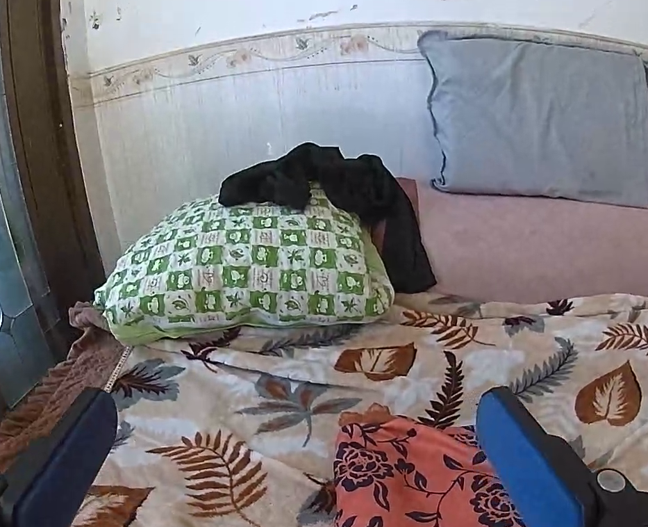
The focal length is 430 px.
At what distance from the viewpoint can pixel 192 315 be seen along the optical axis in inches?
26.77

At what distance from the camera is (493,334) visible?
2.361ft

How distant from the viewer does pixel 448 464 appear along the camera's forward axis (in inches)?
16.78

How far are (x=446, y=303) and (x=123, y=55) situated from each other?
1.092 m

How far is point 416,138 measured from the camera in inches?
39.59

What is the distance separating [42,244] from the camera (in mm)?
979

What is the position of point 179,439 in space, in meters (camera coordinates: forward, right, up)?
(0.522, -0.194, -0.240)

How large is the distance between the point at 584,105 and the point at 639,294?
433 mm

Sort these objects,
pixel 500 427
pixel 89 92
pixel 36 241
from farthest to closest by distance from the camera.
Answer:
pixel 89 92
pixel 36 241
pixel 500 427

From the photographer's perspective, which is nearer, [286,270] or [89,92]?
[286,270]

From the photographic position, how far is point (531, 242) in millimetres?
784

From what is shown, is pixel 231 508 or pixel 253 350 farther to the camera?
pixel 253 350

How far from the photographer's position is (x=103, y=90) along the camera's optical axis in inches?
42.71

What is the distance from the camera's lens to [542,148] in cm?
82.8

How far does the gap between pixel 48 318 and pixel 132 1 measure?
944 millimetres

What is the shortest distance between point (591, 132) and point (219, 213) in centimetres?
83.5

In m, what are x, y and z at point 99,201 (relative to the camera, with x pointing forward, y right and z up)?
(1.185, -0.696, 0.196)

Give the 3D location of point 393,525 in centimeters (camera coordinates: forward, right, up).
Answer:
(33.9, 6.9, -24.3)

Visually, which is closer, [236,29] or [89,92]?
[236,29]

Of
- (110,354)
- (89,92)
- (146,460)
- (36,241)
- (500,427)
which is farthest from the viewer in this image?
(89,92)

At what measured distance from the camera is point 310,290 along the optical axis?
69.7 centimetres

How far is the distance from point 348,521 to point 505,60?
36.01 inches

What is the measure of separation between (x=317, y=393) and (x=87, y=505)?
364 mm
